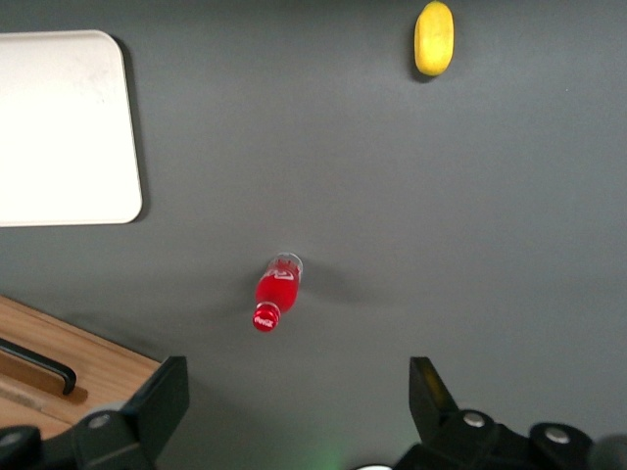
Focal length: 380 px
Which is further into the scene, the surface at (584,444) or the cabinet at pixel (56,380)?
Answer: cabinet at pixel (56,380)
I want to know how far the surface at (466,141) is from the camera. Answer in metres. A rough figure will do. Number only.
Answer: 0.54
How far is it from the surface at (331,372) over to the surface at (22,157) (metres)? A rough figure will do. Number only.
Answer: 0.59
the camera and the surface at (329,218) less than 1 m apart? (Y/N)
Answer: Y.
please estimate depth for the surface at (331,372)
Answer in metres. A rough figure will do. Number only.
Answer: 0.63
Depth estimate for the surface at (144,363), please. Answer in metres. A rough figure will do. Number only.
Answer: 0.62
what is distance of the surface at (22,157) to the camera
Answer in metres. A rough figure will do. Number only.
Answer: 0.56
